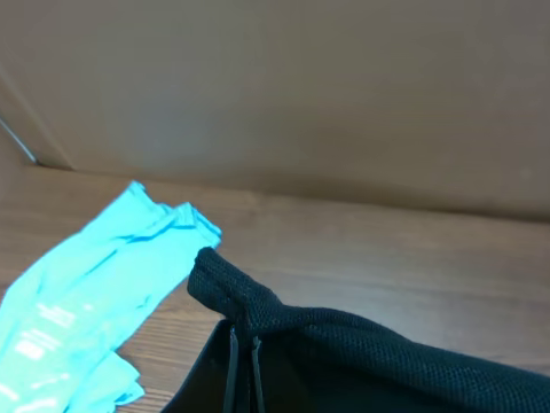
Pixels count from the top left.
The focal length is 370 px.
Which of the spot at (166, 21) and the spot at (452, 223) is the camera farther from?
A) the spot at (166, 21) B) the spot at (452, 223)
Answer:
B
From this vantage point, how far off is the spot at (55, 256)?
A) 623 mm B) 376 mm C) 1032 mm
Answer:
A
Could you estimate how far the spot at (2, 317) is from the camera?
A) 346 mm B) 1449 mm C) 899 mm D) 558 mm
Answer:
D
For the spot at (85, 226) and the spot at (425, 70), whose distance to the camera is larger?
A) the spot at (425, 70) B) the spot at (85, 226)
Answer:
B
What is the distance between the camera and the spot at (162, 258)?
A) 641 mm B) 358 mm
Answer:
A
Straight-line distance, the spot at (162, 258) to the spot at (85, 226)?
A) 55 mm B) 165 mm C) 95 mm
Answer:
B
